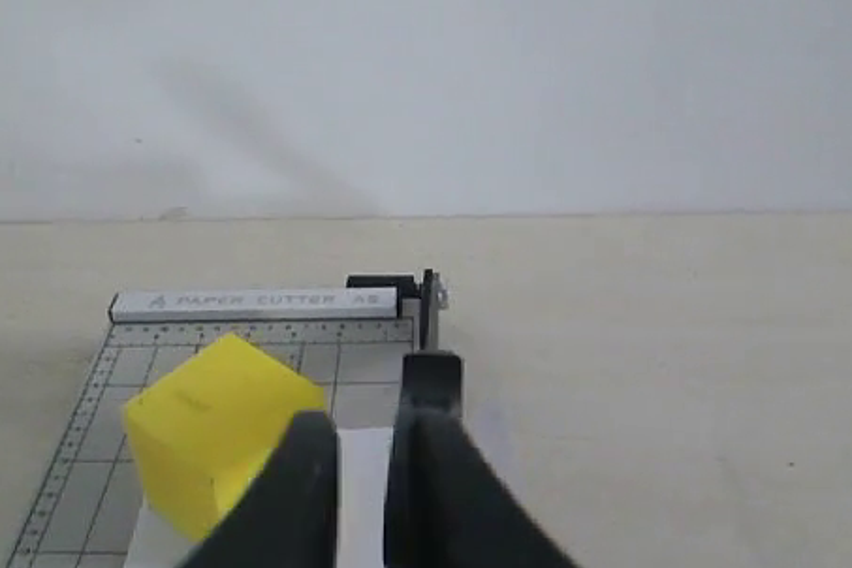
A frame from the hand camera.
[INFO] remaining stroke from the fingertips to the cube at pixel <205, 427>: 0.224 m
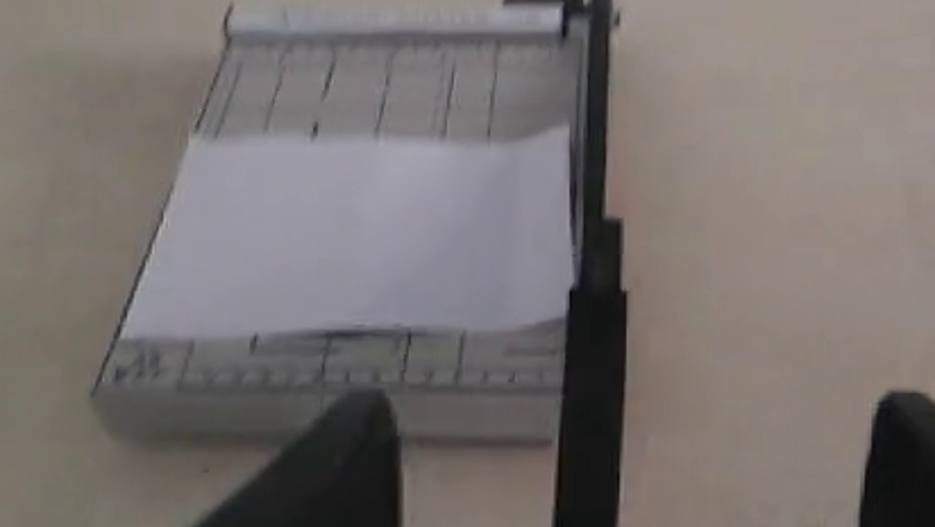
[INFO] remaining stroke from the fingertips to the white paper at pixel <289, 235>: 0.321 m
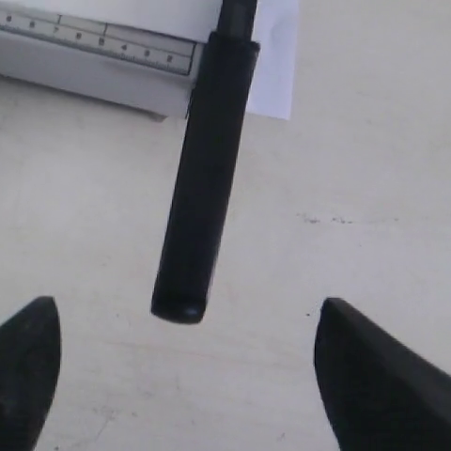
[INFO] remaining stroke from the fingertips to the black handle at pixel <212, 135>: 0.056 m
